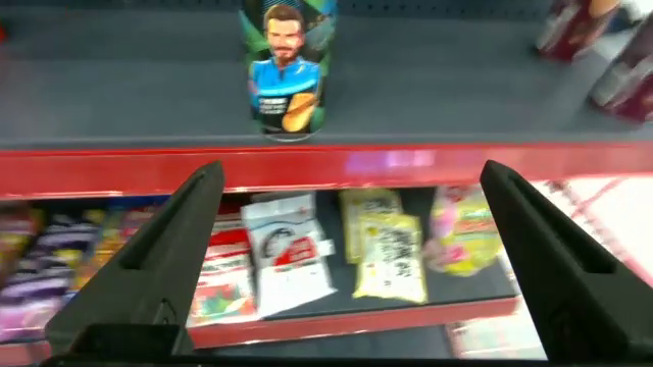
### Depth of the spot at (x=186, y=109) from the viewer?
31.1cm

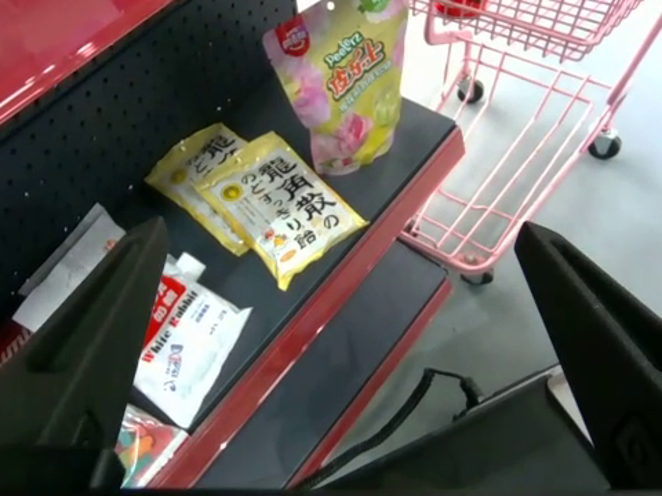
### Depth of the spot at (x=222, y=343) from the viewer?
47.1cm

